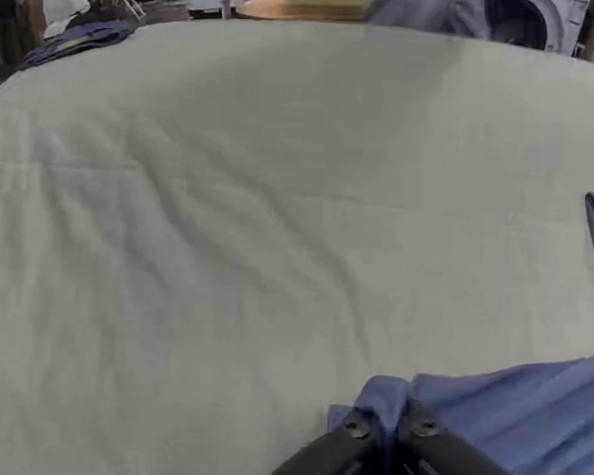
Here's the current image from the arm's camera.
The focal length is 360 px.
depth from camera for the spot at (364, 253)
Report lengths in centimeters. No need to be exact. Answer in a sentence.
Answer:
The distance between the lens and the spot at (364, 253) is 26 centimeters.
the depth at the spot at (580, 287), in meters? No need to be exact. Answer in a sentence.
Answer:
In camera coordinates, the spot at (580, 287) has a depth of 0.22 meters.
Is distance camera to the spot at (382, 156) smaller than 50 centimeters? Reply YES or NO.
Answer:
YES.
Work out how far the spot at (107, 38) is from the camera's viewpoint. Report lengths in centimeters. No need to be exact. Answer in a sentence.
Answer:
The camera sees the spot at (107, 38) at a depth of 66 centimeters.
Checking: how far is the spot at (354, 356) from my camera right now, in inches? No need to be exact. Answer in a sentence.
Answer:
Measured from the camera, the spot at (354, 356) is 8 inches away.
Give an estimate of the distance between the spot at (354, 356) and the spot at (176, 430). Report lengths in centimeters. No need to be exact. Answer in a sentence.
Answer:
The 3D distance between the spot at (354, 356) and the spot at (176, 430) comes to 11 centimeters.
